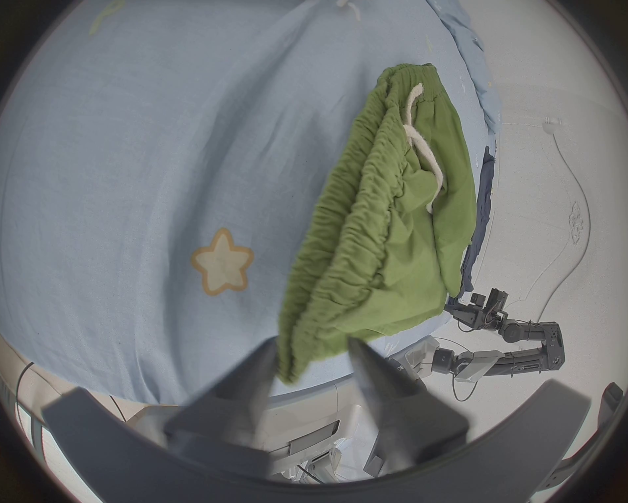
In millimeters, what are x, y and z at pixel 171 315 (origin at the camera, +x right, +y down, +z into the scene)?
(-83, 37, 78)

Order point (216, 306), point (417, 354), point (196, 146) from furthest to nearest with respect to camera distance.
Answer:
point (417, 354), point (216, 306), point (196, 146)

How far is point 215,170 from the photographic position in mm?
73

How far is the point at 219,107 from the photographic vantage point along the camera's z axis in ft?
0.204

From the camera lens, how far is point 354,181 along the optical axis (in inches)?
3.08

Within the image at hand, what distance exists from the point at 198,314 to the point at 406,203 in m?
0.142

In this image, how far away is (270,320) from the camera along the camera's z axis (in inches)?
4.64

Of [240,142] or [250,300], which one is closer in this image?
[240,142]

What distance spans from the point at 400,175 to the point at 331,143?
0.053m

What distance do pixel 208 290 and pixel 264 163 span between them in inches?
3.10

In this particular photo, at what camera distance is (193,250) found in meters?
0.077

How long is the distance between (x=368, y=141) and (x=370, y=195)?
0.032 meters

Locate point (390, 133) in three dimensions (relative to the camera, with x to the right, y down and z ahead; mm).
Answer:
(40, -62, 74)

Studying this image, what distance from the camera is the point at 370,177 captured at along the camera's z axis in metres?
0.073

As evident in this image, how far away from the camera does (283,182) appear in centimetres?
9.6

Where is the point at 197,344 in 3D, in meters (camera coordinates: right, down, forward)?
(-0.076, 0.060, 0.090)

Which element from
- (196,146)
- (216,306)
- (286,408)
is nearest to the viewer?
(196,146)

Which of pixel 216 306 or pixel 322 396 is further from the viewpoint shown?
pixel 322 396

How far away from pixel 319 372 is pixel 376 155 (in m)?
0.211

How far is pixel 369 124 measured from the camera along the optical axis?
0.252 feet

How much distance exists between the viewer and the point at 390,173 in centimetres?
7.7

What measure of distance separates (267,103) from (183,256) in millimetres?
95

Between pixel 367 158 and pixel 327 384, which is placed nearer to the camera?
pixel 367 158
